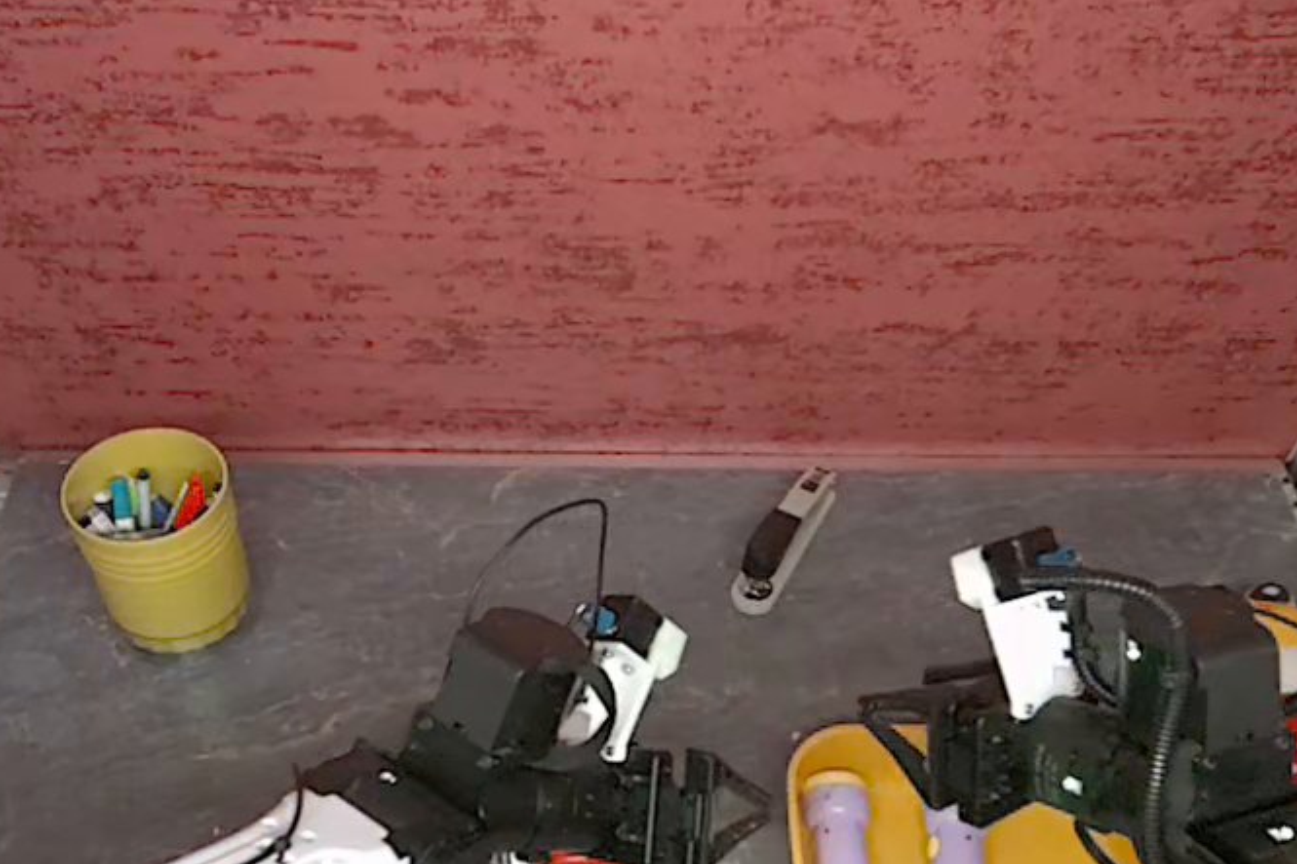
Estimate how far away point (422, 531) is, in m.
1.190
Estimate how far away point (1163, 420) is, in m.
1.231
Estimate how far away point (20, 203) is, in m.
1.065
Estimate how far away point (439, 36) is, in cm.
95.5
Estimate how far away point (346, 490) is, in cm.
121.6
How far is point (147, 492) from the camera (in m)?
1.051
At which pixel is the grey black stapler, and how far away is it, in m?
(775, 537), 1.122 m
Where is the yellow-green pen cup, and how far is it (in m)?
(151, 508), 1.064 m
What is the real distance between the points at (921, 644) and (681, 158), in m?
0.417
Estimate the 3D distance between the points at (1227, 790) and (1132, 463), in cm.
70.1
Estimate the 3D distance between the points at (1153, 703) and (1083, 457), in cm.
69.6
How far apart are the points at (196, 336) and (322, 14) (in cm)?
31.7
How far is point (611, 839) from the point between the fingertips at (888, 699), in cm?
18.4
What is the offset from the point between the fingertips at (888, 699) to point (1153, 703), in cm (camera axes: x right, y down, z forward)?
7.4, -1.3, -19.7
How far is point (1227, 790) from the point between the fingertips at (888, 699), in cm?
22.1
